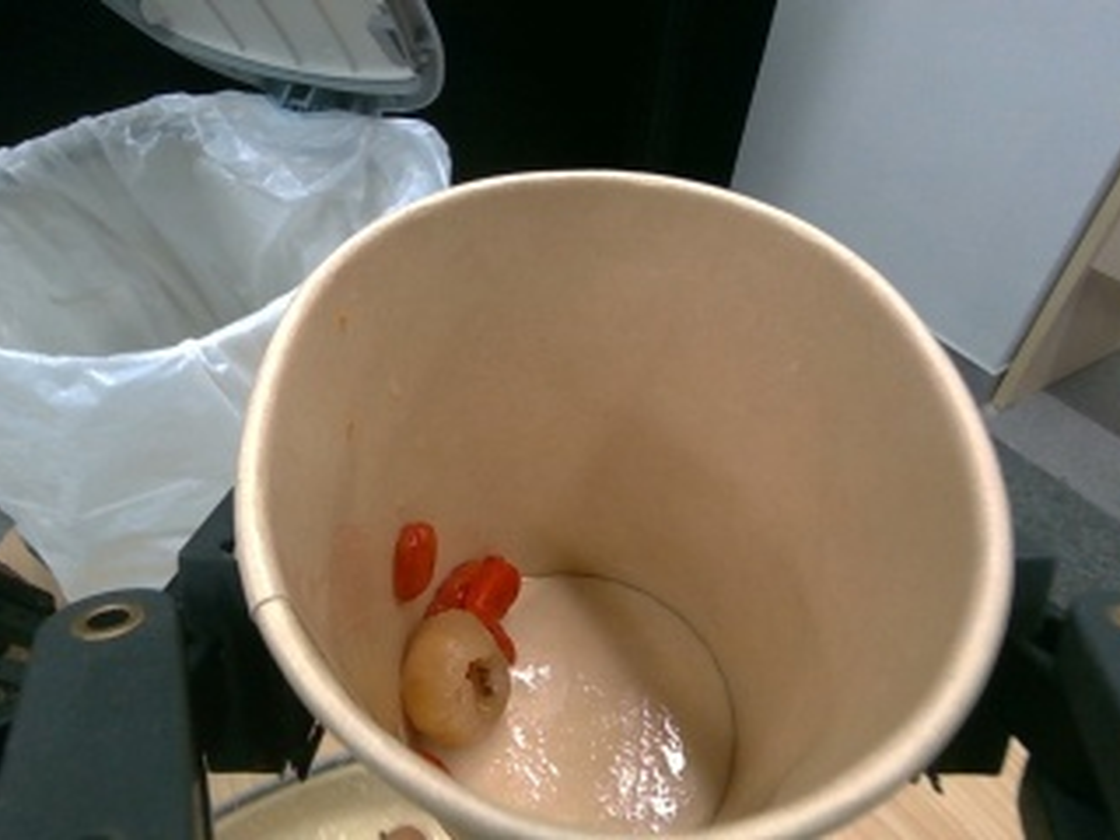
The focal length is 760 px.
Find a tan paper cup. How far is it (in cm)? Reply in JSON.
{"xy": [600, 372], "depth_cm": 13.1}
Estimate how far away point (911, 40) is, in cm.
134.1
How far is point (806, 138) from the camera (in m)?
1.602
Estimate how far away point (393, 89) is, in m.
0.335
